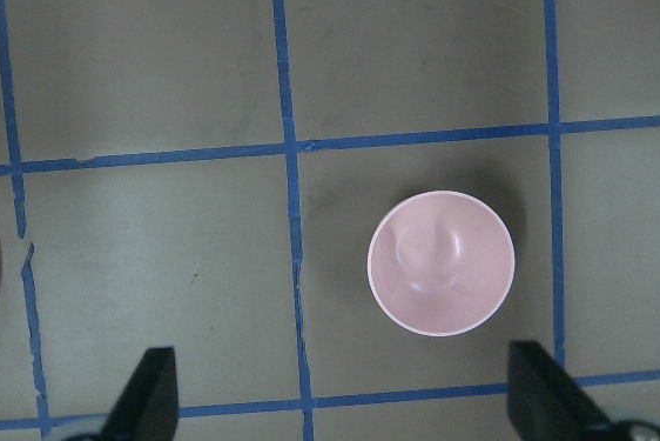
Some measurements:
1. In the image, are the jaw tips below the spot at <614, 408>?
Nope.
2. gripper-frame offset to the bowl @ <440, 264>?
11.1 cm right, 6.7 cm down and 31.7 cm forward.
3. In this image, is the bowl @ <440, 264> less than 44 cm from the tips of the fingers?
Yep.
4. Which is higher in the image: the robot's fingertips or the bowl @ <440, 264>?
The bowl @ <440, 264>.
